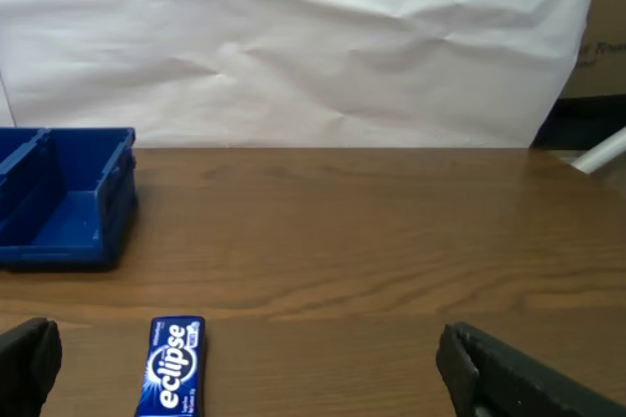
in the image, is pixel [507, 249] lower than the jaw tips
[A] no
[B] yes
A
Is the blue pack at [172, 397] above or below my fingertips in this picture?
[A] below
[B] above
A
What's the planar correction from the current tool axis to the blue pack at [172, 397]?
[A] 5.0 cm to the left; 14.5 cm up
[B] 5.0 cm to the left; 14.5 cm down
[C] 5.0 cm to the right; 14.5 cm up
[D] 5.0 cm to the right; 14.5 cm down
B
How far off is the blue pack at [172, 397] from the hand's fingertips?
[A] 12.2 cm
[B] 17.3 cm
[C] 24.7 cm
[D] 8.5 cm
B
